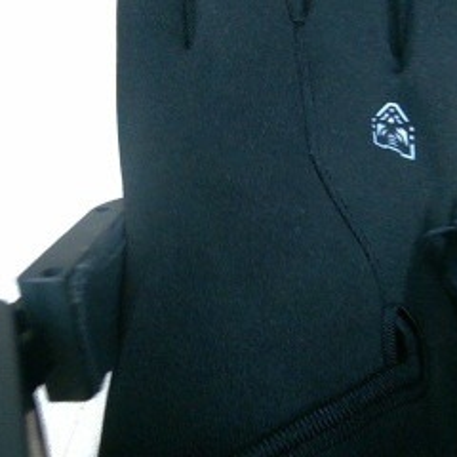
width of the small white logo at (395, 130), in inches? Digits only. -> 0.4
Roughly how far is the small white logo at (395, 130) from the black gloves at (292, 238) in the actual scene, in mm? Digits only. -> 37
